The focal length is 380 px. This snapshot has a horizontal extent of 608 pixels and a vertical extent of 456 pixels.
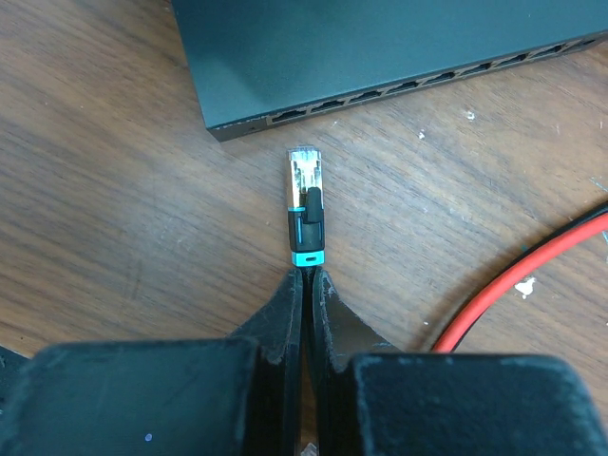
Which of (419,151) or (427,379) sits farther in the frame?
(419,151)

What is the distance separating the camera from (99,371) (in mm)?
32

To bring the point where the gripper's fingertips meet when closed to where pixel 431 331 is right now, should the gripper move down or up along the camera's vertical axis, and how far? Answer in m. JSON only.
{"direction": "down", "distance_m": 0.023}

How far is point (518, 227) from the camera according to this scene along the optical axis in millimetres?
158

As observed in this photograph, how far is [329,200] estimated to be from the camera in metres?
0.151

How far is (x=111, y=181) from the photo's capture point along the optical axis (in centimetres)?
14.4

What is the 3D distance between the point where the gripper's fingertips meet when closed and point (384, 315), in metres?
0.037

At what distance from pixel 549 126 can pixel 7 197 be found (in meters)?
0.220

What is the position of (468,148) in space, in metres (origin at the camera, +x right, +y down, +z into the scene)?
(0.065, -0.035, 0.154)

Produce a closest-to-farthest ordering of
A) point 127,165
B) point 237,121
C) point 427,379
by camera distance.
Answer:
point 427,379
point 237,121
point 127,165

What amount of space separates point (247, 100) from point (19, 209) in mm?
100

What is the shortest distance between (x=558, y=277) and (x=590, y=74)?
0.087m

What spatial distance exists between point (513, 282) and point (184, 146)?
139 mm

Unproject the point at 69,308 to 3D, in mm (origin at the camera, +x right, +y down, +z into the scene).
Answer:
(-96, 30, 147)

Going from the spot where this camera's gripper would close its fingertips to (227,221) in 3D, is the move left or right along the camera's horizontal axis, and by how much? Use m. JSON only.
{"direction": "left", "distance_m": 0.032}

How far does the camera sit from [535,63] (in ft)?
0.502

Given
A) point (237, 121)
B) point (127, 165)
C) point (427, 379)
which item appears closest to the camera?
point (427, 379)

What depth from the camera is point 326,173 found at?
15.0 centimetres

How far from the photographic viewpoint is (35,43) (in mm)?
138

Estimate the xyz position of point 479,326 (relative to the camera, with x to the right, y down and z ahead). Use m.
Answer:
(0.072, 0.040, 0.160)

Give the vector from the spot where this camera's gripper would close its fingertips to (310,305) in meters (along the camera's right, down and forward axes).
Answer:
(0.001, 0.008, -0.015)

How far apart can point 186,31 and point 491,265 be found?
146 millimetres

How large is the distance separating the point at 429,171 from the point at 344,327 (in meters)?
0.090

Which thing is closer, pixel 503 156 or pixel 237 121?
pixel 237 121

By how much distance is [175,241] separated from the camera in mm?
148

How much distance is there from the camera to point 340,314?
0.098 meters
